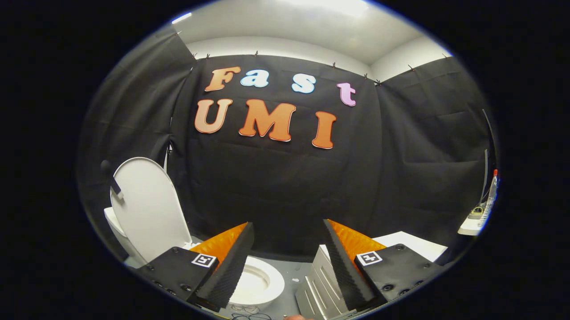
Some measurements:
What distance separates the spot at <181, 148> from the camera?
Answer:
The spot at <181, 148> sits about 1080 millimeters away.
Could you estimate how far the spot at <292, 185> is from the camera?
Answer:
Somewhere near 1099 millimeters.
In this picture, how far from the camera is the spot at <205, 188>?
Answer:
Approximately 1121 millimeters.
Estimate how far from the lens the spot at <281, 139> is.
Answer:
I'd estimate 1089 millimeters.
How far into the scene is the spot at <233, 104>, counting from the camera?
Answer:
Roughly 1072 millimeters from the viewpoint.
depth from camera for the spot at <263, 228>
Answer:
Roughly 1118 millimeters from the viewpoint.
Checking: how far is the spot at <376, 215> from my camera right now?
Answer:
The depth is 1102 millimeters.
